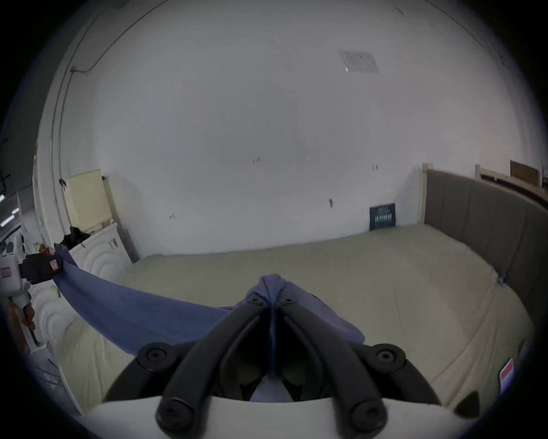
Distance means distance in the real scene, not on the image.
Give an estimate of the distance between the spot at column 366, row 315 and the spot at column 303, row 143. Roughly is fine.
=> 0.73 metres.
Give an estimate of the distance between the spot at column 390, row 226 and the spot at column 281, row 121. Roughly is fine.
=> 0.80 metres.
Give an estimate of the distance between the spot at column 393, row 221 and the spot at column 336, row 97. Roughly is fine.
=> 0.73 metres.
What's the depth to the spot at column 390, row 226? Roughly is fine.
=> 0.76 metres.
